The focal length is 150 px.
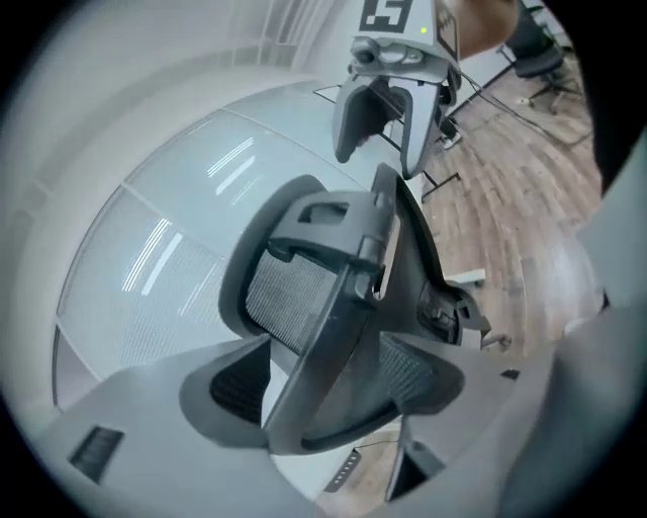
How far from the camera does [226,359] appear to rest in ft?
0.203

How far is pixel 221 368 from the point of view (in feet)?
0.177

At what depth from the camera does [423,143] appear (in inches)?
4.19

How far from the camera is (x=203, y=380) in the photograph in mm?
42

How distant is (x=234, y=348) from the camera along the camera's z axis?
74 millimetres

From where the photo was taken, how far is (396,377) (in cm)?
8.3

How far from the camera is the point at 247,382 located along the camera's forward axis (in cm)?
7.5

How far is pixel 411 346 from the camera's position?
76 mm
